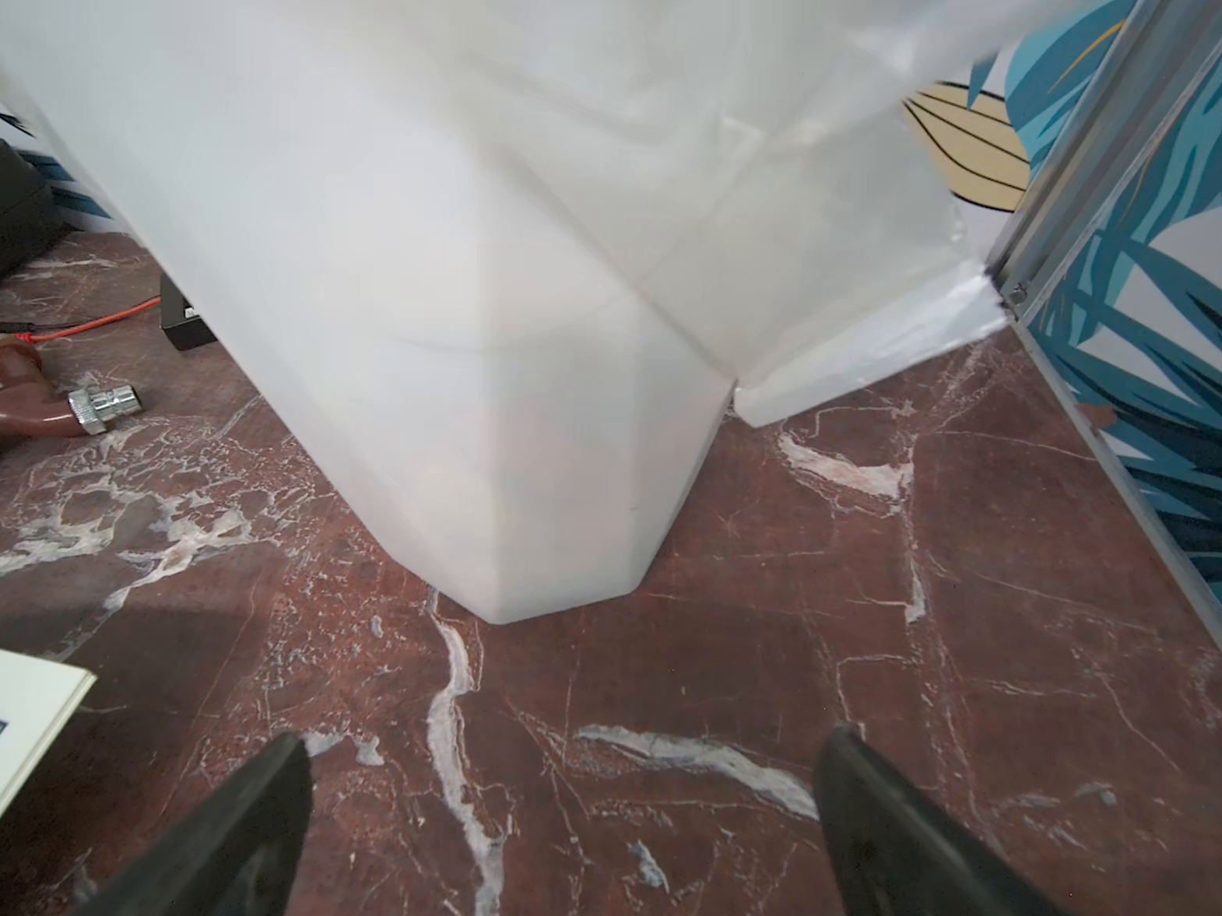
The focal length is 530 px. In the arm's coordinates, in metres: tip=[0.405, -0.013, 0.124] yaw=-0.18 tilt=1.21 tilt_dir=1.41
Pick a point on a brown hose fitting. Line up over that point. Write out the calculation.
Brown hose fitting: pixel (3, 420)
Where the gripper would land: (572, 858)
Offset right in the image: about -0.310 m
Offset up in the image: about 0.175 m
Image right, in the arm's axes = (cos(yaw), sin(yaw)) = (cos(-0.18), sin(-0.18)) = (0.984, -0.179)
Image up, in the arm's axes = (-sin(yaw), cos(yaw)) = (0.179, 0.984)
Move = offset right * image right + offset up * image up = -0.310 * (0.984, -0.179) + 0.175 * (0.179, 0.984) = (-0.274, 0.228) m
Target = tip + move = (0.405, -0.013) + (-0.274, 0.228) = (0.131, 0.215) m
Length of the move = sqrt((-0.274)^2 + 0.228^2) = 0.356 m
Lined up to begin with (within 0.02 m)? 0.356 >= 0.02, so no
